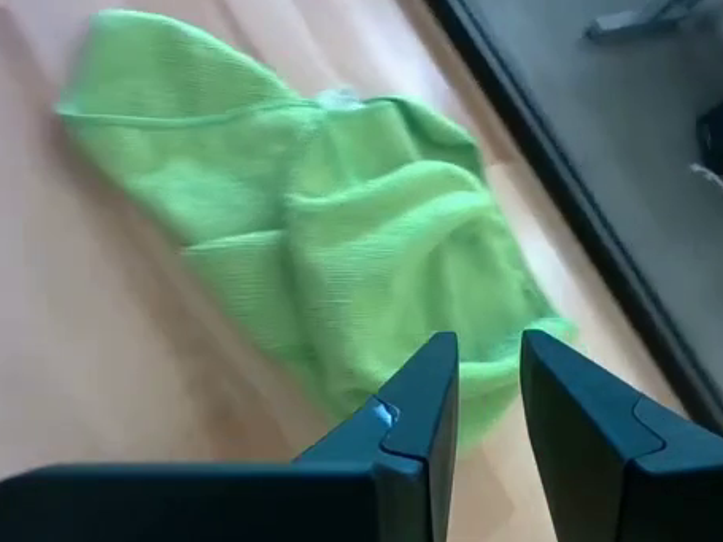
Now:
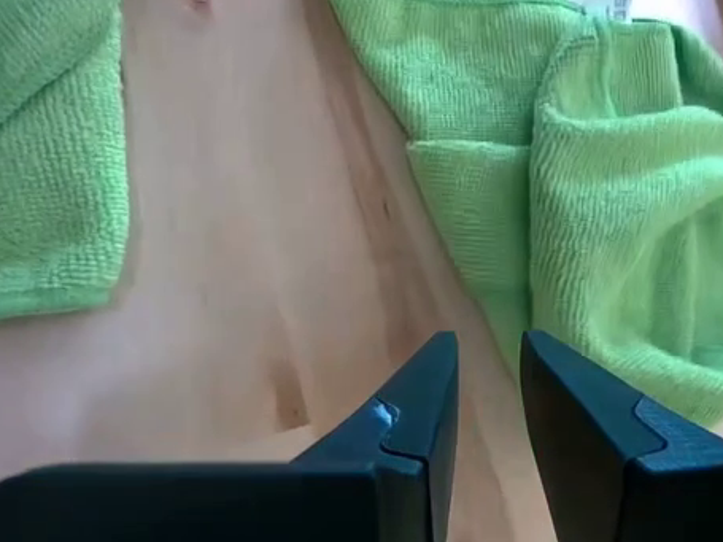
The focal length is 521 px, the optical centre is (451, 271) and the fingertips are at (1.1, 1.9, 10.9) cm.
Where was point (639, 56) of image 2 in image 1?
[369, 132]
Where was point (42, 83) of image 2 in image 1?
out of view
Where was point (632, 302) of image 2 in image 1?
[408, 327]
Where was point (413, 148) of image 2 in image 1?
[186, 253]
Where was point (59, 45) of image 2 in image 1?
out of view
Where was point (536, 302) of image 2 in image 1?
[318, 352]
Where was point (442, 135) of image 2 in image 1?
[211, 237]
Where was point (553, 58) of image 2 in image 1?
[293, 151]
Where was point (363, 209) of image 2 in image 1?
[156, 317]
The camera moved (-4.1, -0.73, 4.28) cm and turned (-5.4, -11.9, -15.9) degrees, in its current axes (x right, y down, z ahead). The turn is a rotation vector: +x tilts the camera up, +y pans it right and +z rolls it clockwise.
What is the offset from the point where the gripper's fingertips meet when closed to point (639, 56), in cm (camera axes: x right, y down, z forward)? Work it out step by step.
In image 1: (369, 132)
Lens distortion: small
Without the rotation = (369, 132) rotated by (5.4, 11.9, 15.9) degrees = (525, 76)
Parallax in x = 525 − 639 = -114 px
Pixels from centre = 525 − 451 = 74 px
Depth = (focal length × move right − pixels from centre × move ahead) ÷ parallax = (521 × (-4.1) − 74 × 4.28) ÷ (-114) = (-2136.1 − 316.72) ÷ (-114) = -2452.82 ÷ (-114) = 21.5 cm
Right of the camera = (x − centre x) × depth ÷ focal length = (639 − 451) × 21.5 ÷ 521 = 7.8 cm
Down from the camera = (y − centre y) × depth ÷ focal length = (56 − 271) × 21.5 ÷ 521 = -8.9 cm
Offset = (right, down, depth) − fingertips = (7.8, -8.9, 21.5) − (1.1, 1.9, 10.9) = (6.7, -10.8, 10.6) cm
Between the fingers? no
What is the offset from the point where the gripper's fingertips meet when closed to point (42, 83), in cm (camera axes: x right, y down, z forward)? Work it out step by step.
In image 1: out of view, so can't triangulate
Depth ≈ 14.3 cm
Right of the camera ≈ -11.4 cm
Down from the camera ≈ -5.2 cm
Offset = (right, down, depth) − fingertips = (-11.4, -5.2, 14.3) − (1.1, 1.9, 10.9) = (-12.5, -7.1, 3.4) cm
Between the fingers? no
